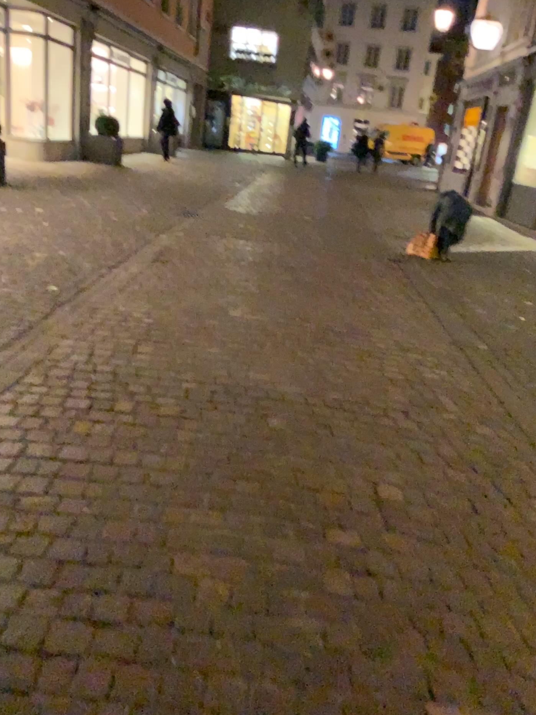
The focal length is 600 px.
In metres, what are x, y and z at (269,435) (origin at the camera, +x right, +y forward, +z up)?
(0.01, 2.68, -0.34)

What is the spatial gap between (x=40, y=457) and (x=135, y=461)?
1.17ft

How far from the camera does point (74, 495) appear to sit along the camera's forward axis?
83.0 inches

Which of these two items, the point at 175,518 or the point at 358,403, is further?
the point at 358,403

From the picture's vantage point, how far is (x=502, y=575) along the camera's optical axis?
6.63 feet

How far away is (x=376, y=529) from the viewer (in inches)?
84.1

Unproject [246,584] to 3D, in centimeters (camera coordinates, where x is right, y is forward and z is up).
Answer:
(-6, 179, -67)

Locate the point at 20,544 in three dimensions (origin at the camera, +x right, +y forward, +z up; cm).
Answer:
(-76, 186, -57)

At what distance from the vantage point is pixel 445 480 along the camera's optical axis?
2.54 m

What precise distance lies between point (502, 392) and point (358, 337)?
3.39 ft

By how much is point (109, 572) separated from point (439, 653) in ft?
3.12

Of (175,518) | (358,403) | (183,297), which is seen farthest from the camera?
(183,297)

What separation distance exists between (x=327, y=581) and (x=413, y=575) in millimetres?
297

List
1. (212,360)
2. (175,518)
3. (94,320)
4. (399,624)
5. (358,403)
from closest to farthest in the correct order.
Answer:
(399,624), (175,518), (358,403), (212,360), (94,320)

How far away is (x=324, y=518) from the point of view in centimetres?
216

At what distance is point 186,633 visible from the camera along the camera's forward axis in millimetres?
1597

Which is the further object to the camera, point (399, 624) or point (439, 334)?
point (439, 334)

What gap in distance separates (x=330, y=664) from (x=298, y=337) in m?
2.66

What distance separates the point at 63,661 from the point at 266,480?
1.02 m

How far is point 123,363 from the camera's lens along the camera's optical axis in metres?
3.28

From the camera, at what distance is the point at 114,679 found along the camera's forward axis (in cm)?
143

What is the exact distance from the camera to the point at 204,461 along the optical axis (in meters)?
2.40
